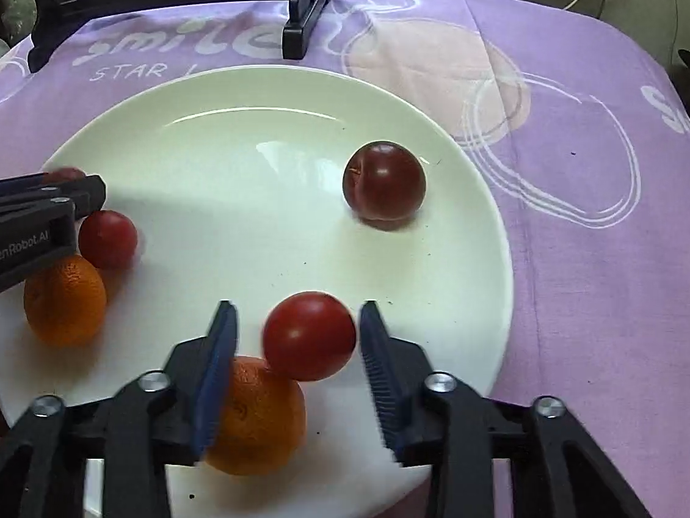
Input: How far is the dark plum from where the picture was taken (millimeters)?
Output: around 167 millimeters
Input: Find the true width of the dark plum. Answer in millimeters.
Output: around 40 millimeters
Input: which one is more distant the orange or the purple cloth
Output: the purple cloth
